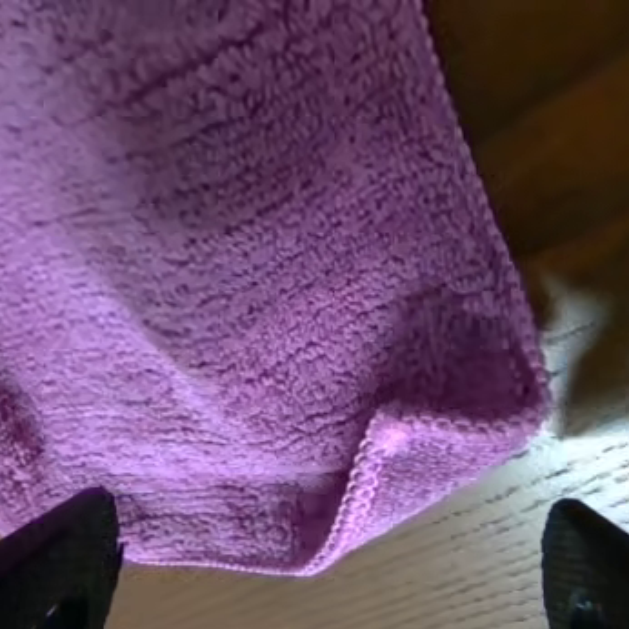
how far do my fingers have to go to hit the cloth located at (135, 273), each way
No need to be exact. 4 cm left, 3 cm up and 3 cm forward, relative to the hand.
